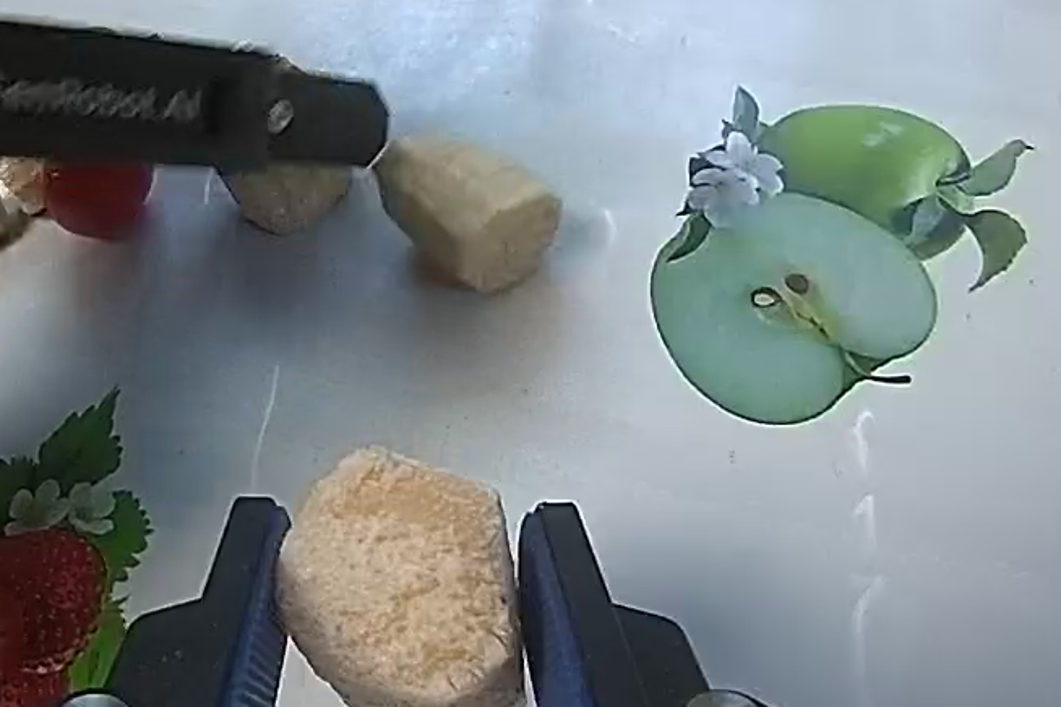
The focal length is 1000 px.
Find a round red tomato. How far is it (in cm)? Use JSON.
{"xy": [101, 197], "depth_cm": 25.5}
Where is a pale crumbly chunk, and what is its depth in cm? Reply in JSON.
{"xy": [406, 626], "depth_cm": 10.1}
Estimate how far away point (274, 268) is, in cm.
24.4
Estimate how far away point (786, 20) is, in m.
0.249
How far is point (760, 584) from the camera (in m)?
0.161
